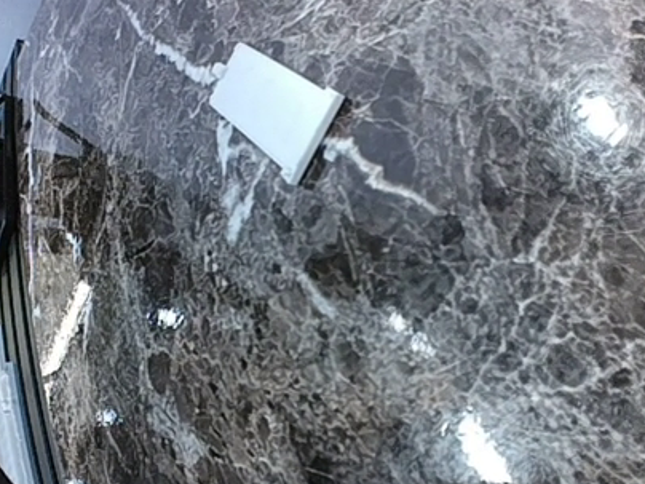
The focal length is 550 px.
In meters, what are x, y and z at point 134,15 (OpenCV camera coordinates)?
(-0.098, -0.121, 0.262)

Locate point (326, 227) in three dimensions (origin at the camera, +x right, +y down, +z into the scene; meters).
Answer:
(0.001, -0.004, 0.134)

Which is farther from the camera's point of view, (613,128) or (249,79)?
(249,79)

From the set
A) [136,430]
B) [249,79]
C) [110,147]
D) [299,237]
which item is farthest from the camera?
[110,147]

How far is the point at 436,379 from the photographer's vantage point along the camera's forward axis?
10.5 cm

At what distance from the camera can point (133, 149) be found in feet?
0.74

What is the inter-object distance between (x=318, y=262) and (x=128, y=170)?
13.0 cm

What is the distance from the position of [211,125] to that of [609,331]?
5.59 inches

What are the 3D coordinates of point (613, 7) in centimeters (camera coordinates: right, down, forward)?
(5.5, -4.6, 8.9)

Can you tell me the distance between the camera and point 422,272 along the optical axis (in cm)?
11.2

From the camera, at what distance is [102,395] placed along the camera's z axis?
21.9 cm

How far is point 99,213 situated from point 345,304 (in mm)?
166

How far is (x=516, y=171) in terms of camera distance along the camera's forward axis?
0.10 metres

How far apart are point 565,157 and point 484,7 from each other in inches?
1.62

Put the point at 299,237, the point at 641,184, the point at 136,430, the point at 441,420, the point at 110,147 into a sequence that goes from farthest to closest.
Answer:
1. the point at 110,147
2. the point at 136,430
3. the point at 299,237
4. the point at 441,420
5. the point at 641,184

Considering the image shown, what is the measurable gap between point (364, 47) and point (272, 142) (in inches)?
1.47

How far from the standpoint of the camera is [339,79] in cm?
14.0

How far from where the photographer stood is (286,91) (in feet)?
0.50

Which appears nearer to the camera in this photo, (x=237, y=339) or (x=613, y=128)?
(x=613, y=128)

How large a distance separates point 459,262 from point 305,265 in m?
0.04

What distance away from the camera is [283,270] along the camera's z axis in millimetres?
144

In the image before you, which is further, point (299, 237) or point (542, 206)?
point (299, 237)

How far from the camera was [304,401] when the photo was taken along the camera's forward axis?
13.1 centimetres
